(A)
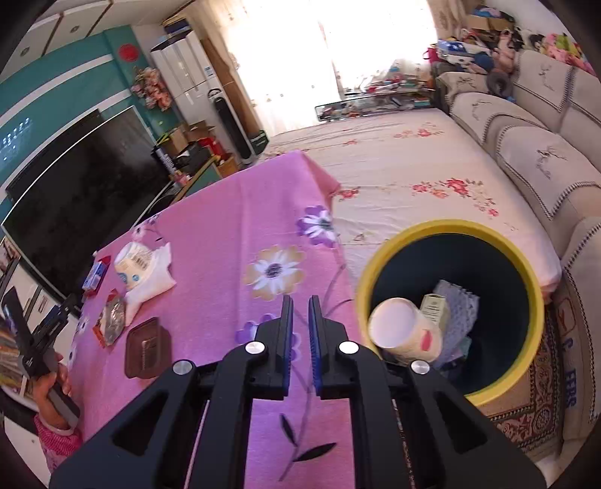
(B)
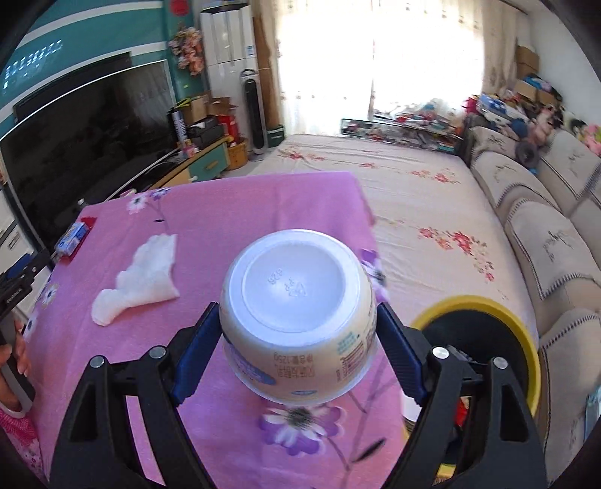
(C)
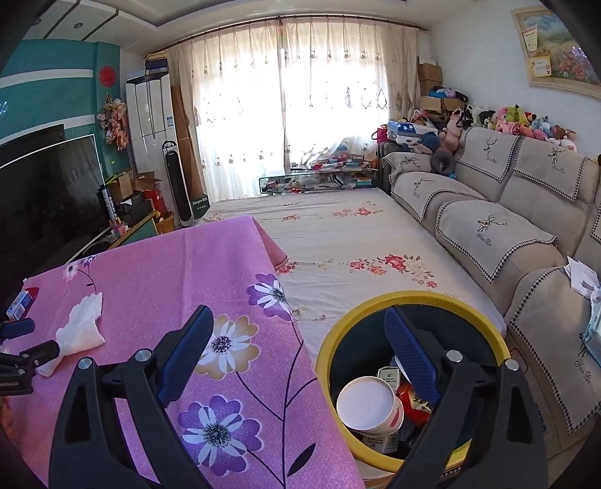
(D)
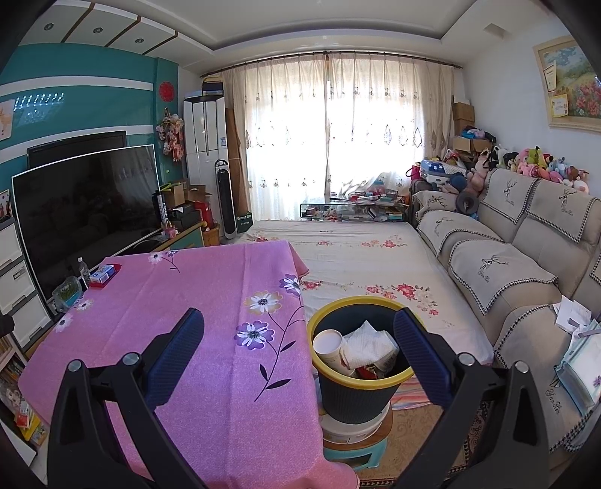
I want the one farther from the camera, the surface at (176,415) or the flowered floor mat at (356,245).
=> The flowered floor mat at (356,245)
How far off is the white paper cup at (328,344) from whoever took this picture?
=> 1.2 ft
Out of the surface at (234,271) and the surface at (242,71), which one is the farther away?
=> The surface at (242,71)
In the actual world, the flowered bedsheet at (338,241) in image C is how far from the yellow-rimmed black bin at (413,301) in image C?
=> 3.8 ft
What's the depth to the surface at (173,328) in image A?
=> 0.8 ft
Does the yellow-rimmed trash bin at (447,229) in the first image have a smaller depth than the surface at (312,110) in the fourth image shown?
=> Yep
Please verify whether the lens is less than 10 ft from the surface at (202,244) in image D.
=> Yep
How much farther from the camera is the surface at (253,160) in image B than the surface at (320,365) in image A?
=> 7.1 ft
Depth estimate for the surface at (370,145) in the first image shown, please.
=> 4.9 ft
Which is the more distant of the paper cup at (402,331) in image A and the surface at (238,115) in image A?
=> The surface at (238,115) in image A
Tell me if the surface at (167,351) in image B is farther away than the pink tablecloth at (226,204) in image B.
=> Nope
